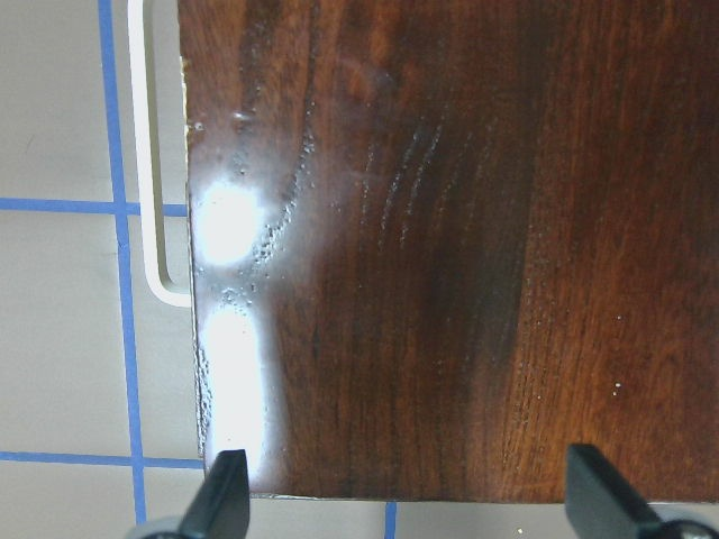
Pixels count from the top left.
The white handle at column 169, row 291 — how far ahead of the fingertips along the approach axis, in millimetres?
Approx. 122 mm.
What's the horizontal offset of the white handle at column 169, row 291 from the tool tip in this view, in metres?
0.117 m to the left.
